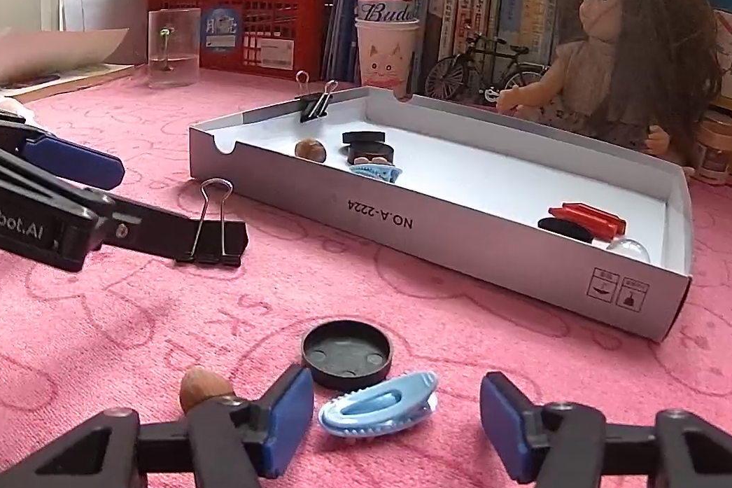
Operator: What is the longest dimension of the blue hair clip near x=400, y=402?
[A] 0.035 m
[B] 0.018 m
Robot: A
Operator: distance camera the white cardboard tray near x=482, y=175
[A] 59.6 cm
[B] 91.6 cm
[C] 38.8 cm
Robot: C
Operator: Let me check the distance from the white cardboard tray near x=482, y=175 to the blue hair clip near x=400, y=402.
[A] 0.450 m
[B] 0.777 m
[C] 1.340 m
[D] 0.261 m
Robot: D
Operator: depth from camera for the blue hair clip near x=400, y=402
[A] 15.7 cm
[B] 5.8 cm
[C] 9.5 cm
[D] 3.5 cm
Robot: A
